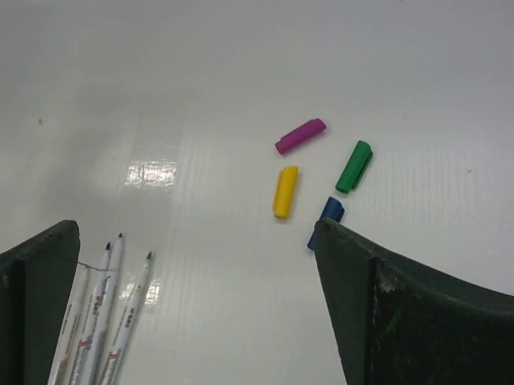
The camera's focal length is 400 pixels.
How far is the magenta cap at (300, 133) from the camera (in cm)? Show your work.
Actual size ≈ 4.2 cm
Edges: (276, 149), (322, 121)
Size in pixels = √((322 − 276)² + (149 − 121)²) = 54 px
Distance = focal length × actual size ÷ size in pixels = 400 × 4.2 ÷ 54 = 31.1 cm
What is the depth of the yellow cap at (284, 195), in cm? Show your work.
Actual size ≈ 4.2 cm
Edges: (280, 218), (290, 166)
Size in pixels = √((290 − 280)² + (218 − 166)²) = 53 px
Distance = focal length × actual size ÷ size in pixels = 400 × 4.2 ÷ 53 = 31.7 cm
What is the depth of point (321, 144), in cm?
32.2
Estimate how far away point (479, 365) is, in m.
0.06
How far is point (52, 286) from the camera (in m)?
0.12
